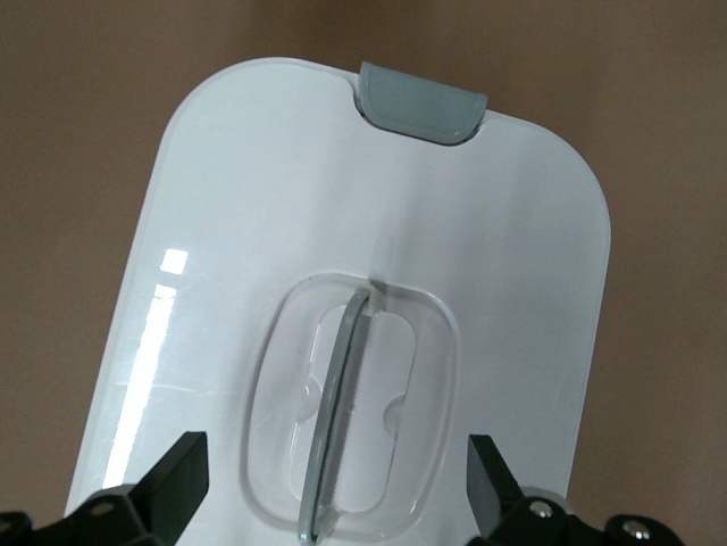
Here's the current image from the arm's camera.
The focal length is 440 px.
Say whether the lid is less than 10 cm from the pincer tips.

Yep

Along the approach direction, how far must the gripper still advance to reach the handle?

4.5 cm

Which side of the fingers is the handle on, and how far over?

Left: 1.5 cm

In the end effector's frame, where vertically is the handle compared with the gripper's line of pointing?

Down: 5.9 cm

